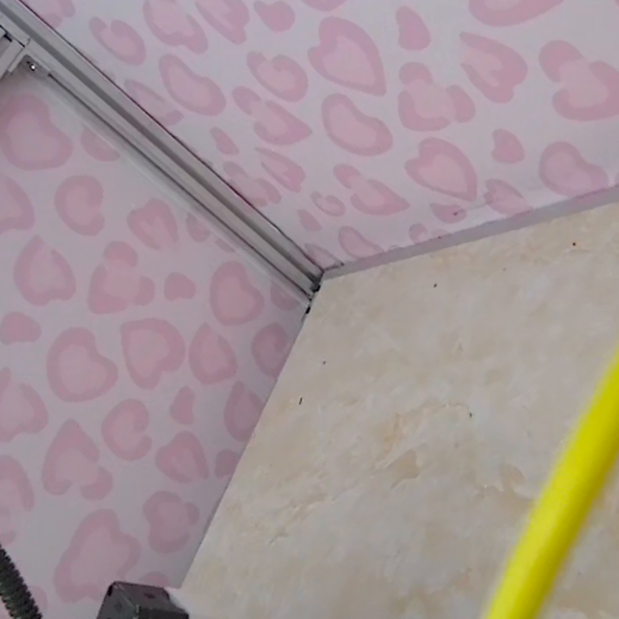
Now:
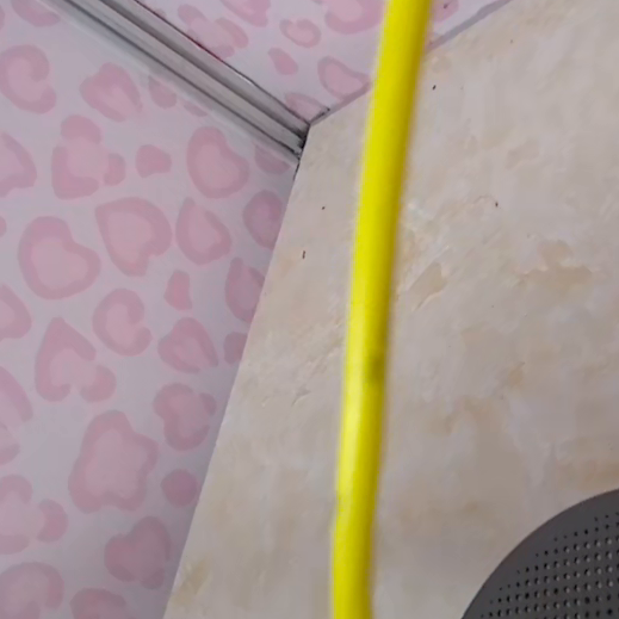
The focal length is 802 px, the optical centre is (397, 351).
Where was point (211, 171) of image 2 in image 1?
[229, 301]
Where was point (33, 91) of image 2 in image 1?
[86, 216]
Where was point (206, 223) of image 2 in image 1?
[217, 347]
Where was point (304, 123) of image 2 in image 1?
[319, 270]
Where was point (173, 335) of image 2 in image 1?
[171, 446]
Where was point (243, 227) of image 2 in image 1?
[250, 354]
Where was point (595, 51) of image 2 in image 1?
[569, 306]
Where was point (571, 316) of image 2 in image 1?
[516, 540]
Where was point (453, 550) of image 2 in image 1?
out of view
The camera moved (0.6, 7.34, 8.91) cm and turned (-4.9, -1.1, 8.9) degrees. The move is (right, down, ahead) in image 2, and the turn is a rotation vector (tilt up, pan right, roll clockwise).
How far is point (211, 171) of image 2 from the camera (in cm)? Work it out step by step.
Same point in image 1: (229, 301)
Lens distortion: small, but non-square pixels can throw off triangulation
Depth ≈ 84.6 cm
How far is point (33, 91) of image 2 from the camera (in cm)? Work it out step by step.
Same point in image 1: (86, 216)
Lens distortion: small, but non-square pixels can throw off triangulation
Depth ≈ 74.4 cm
